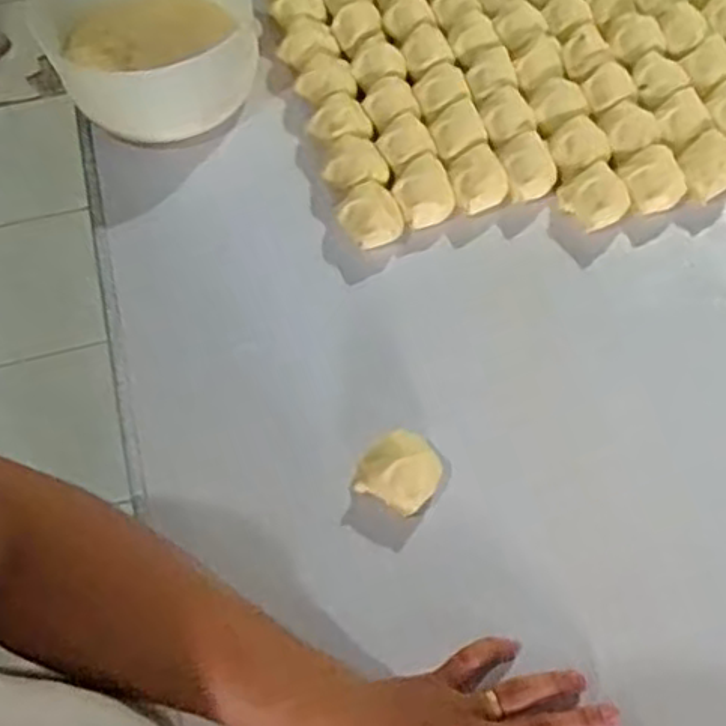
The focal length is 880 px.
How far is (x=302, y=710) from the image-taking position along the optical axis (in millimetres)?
491

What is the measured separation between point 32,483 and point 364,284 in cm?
32.5

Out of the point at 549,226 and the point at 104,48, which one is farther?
the point at 104,48

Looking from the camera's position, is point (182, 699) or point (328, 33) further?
point (328, 33)

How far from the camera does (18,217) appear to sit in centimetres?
179.5

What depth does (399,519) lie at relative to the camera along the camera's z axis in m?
0.61

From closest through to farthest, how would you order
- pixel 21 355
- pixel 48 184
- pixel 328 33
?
1. pixel 328 33
2. pixel 21 355
3. pixel 48 184

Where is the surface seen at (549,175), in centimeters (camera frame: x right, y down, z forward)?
(14.8, -14.9, 69.3)

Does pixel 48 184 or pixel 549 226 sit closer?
pixel 549 226

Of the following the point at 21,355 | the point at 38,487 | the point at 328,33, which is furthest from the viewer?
the point at 21,355

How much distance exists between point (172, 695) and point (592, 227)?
0.45 meters

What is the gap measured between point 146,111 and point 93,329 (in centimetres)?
96.9

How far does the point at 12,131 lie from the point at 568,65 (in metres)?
1.50

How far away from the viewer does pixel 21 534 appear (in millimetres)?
436

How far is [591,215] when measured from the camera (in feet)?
2.24

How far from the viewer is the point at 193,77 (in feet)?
2.26

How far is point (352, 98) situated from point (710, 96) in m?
0.29

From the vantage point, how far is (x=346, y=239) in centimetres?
69.8

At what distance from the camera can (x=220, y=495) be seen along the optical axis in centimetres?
63.2

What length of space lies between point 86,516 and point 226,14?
502 millimetres

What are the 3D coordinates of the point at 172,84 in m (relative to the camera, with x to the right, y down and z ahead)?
(-0.150, -0.219, 0.692)

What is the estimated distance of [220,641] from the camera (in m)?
0.48

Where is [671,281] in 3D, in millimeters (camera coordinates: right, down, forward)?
(239, -63, 678)
